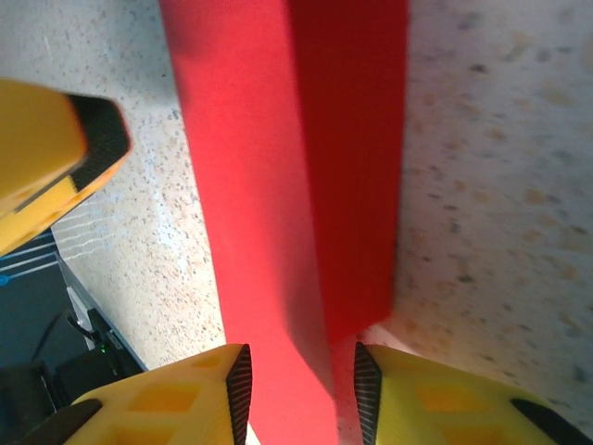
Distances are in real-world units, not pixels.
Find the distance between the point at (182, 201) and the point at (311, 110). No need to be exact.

I get 120 mm.

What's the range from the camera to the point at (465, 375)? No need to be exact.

About 70 mm.

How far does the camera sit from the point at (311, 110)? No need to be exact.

Depth: 71 mm.

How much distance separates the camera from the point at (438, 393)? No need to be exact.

69 mm or so.

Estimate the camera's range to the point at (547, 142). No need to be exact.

Roughly 60 mm from the viewpoint.

